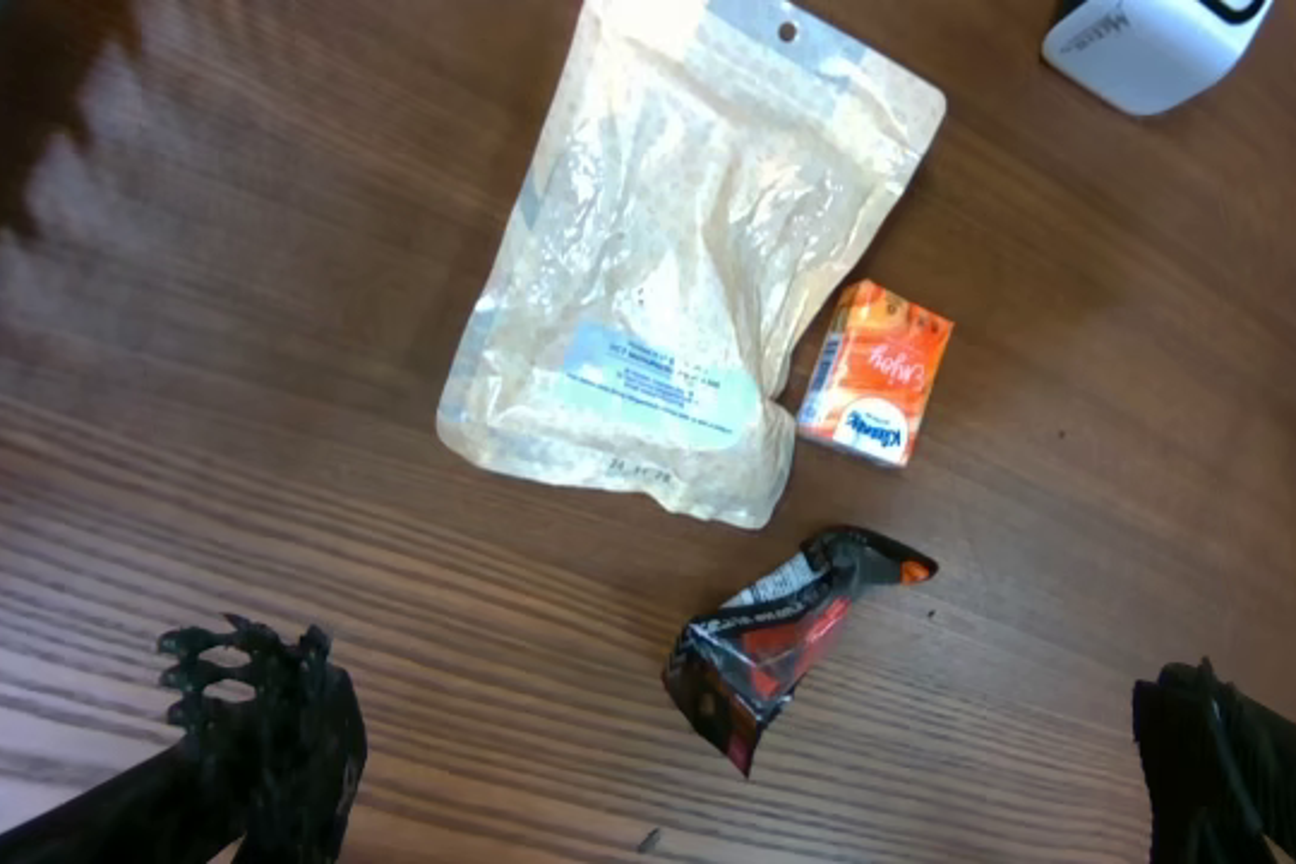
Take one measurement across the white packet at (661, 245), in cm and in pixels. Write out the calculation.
Real size ≈ 13.3 cm
Opposite edges: (522, 194), (822, 304)
Size in the image = √((822 − 522)² + (304 − 194)²) = 320 px
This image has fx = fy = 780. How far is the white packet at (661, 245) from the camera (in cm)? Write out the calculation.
Depth = focal length × real size / size in the image = 780 × 13.3 / 320 = 32.4 cm
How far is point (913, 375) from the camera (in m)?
0.359
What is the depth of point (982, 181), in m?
0.405
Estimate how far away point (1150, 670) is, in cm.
46.8
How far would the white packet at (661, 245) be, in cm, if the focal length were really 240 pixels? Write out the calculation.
Depth = focal length × real size / size in the image = 240 × 13.3 / 320 = 10.0 cm
